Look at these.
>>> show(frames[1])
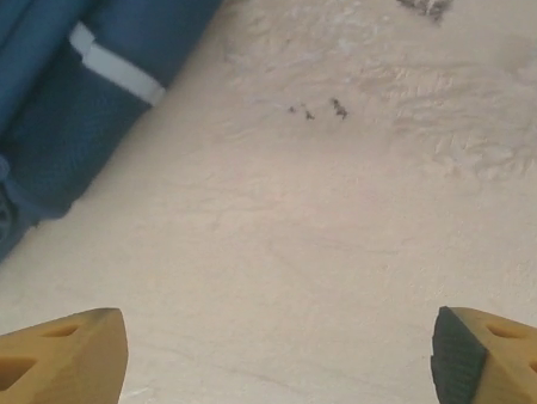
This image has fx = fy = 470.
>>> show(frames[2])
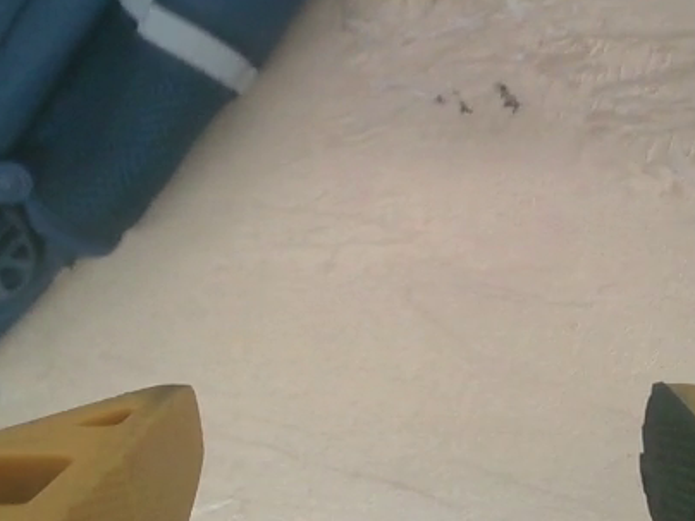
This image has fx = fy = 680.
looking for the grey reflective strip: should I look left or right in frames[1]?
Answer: Left.
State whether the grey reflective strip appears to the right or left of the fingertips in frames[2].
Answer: Left.
